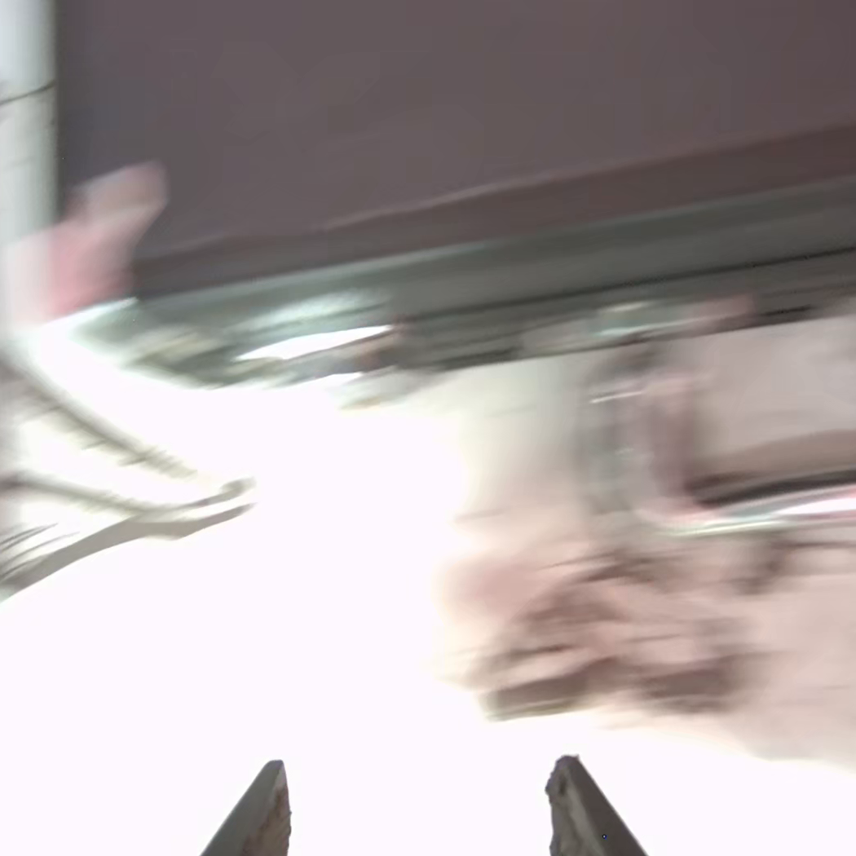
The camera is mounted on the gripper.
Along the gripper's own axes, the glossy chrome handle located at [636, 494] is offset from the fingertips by 5.0cm right, 2.8cm up and 5.1cm forward.
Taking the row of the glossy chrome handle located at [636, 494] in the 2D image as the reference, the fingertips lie below it.
